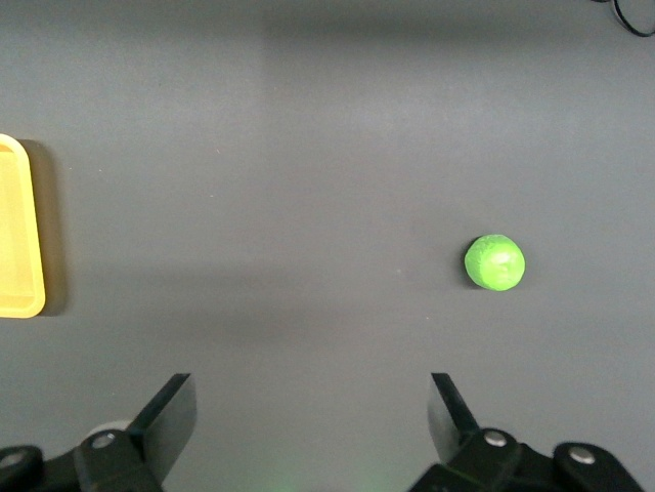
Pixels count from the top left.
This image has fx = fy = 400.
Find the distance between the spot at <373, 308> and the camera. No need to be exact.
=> 0.59 m or so.
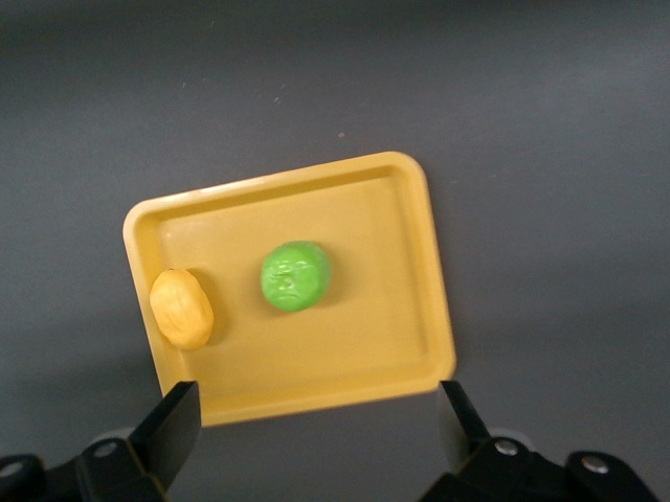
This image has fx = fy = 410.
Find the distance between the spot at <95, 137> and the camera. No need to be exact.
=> 0.45 m or so.
